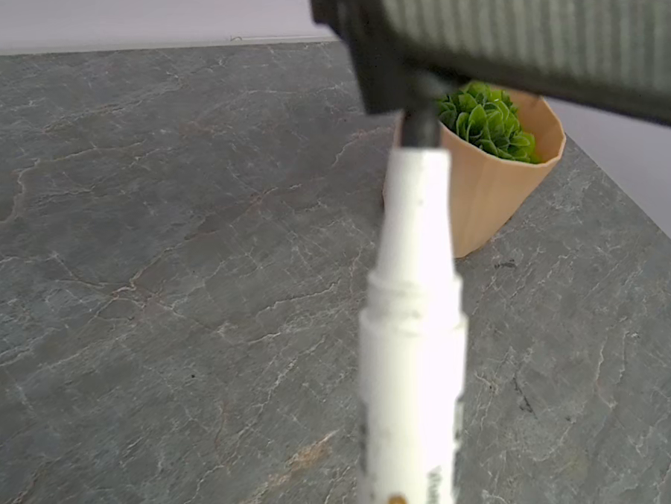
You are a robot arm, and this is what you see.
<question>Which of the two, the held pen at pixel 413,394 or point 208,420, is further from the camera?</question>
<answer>point 208,420</answer>
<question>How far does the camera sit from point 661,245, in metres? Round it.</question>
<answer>0.56</answer>
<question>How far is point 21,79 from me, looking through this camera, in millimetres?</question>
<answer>462</answer>
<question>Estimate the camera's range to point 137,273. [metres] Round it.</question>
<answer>0.37</answer>
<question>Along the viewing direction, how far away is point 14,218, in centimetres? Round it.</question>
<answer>37</answer>
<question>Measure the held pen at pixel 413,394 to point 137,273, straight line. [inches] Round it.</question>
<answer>14</answer>
